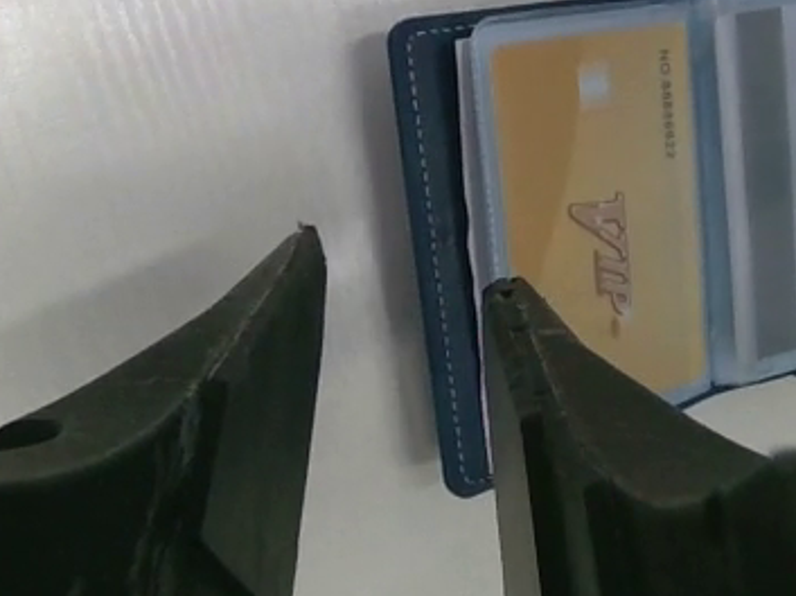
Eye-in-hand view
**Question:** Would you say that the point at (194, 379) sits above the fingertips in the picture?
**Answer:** no

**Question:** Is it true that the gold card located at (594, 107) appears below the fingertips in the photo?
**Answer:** no

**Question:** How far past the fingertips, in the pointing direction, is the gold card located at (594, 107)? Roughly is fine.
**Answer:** 6 cm

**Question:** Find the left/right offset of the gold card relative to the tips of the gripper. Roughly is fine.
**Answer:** 4 cm right

